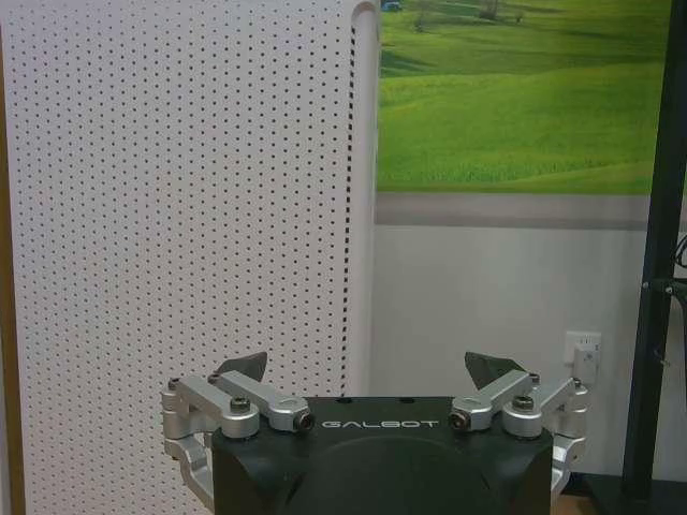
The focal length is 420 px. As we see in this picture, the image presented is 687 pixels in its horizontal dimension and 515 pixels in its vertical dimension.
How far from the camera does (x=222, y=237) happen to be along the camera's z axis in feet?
1.949

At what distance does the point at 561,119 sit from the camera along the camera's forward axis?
1.007m

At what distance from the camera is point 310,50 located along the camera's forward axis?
1.820 ft

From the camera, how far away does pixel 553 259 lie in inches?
41.09

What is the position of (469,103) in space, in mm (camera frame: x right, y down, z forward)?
(306, -393, 1031)

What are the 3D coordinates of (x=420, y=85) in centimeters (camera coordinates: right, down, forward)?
(18.6, -44.2, 104.1)

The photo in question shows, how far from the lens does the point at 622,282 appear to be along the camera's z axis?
3.372 ft

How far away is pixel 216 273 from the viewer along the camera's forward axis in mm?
601

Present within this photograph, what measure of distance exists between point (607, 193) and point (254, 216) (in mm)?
875

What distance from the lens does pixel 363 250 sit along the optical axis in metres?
0.594

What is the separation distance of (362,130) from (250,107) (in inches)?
6.08

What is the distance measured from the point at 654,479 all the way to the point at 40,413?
1.360 m

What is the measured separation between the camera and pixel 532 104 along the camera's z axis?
1012 mm

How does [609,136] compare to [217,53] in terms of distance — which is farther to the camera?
[609,136]

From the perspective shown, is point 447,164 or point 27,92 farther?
point 447,164

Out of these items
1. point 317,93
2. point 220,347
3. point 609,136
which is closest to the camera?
point 317,93

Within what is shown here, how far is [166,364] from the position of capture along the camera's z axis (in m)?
0.625

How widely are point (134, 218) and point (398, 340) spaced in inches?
28.75

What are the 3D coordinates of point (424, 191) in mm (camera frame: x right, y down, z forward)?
(201, -182, 1067)

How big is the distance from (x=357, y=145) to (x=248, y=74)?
0.176m

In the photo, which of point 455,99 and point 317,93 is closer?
point 317,93

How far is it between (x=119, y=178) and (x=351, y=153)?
33.5 cm

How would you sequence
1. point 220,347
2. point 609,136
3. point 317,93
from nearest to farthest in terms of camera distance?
point 317,93
point 220,347
point 609,136
